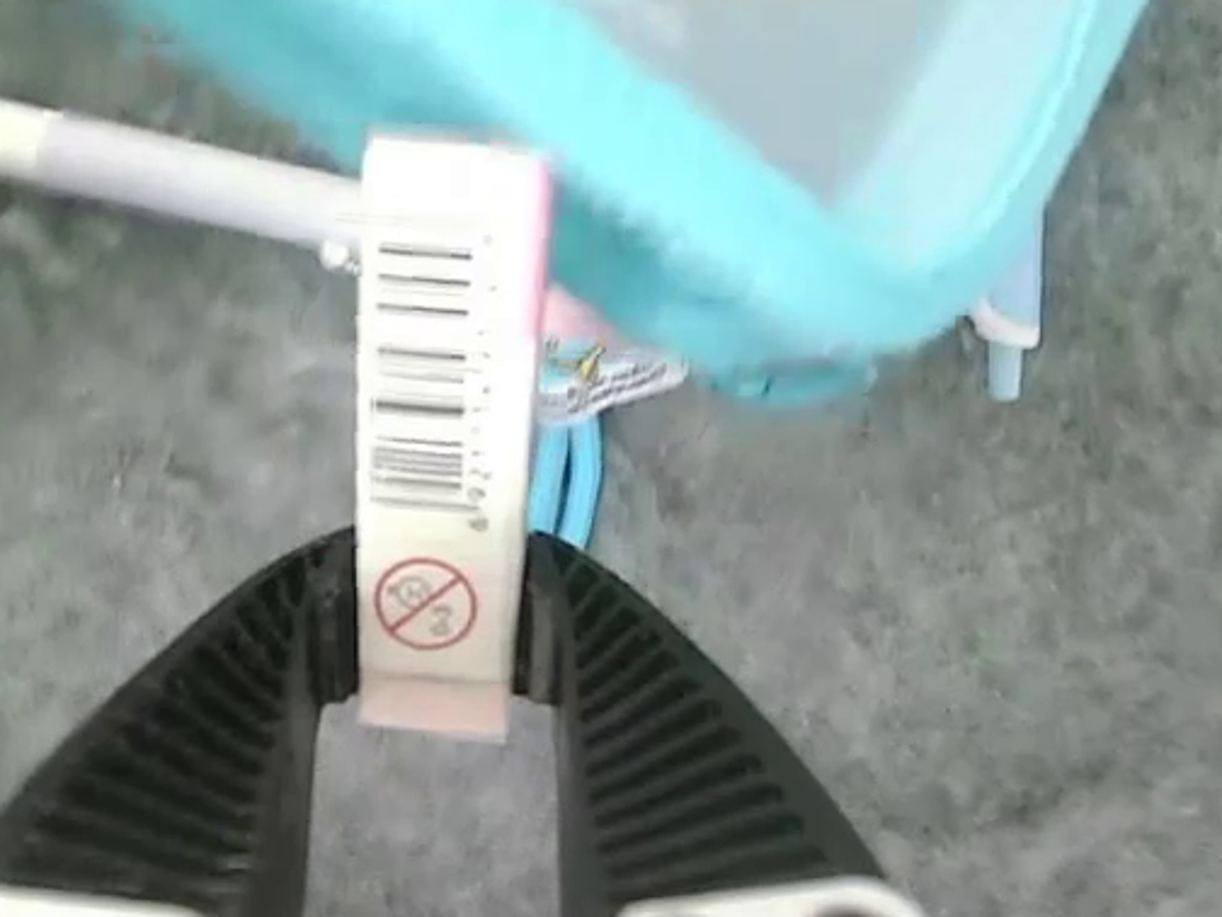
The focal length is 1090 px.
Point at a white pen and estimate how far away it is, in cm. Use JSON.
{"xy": [149, 173], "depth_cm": 18.2}
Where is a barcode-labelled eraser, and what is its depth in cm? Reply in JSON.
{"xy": [432, 416], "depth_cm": 10.4}
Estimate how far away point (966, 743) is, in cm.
23.4
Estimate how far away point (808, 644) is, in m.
0.225
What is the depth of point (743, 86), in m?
0.185
